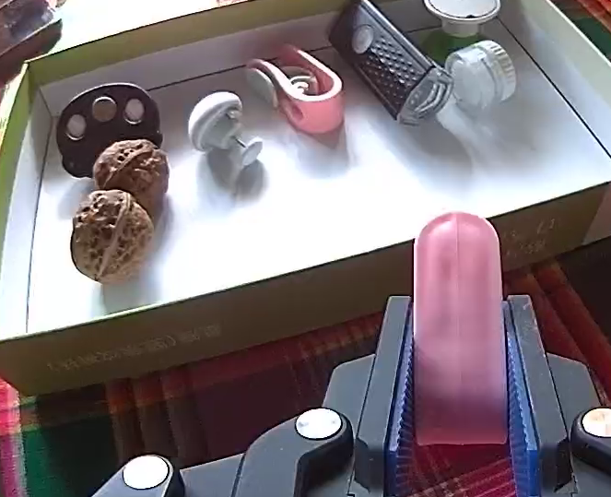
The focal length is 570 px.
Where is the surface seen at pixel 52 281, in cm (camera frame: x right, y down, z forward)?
(-9.8, 1.5, 20.3)

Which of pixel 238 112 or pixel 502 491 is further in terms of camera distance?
pixel 238 112

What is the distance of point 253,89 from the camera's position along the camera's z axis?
0.823 ft

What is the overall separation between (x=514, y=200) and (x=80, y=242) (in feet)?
0.507

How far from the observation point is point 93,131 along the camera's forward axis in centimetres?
22.2

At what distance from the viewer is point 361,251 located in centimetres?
14.9

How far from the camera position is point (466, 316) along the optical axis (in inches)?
4.11

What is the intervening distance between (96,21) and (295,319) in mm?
245

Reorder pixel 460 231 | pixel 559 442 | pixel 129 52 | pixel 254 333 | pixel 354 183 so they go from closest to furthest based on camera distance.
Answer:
pixel 559 442, pixel 460 231, pixel 254 333, pixel 354 183, pixel 129 52

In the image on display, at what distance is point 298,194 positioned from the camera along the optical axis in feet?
0.701

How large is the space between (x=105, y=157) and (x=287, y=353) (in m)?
0.098

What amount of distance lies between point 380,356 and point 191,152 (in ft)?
0.516

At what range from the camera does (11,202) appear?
0.202 m

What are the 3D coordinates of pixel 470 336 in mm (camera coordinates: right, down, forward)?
(30, 17, 103)

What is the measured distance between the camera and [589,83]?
203 millimetres

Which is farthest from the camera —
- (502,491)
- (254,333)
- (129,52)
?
(129,52)

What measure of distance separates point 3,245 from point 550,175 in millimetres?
209

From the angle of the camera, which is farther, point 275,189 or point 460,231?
point 275,189

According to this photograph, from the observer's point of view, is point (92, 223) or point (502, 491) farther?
point (92, 223)

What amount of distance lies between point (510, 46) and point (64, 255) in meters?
0.222

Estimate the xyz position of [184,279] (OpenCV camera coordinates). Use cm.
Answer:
(-4.3, 1.2, 19.8)

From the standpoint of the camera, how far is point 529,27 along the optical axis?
0.779ft

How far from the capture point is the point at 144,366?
0.173 m
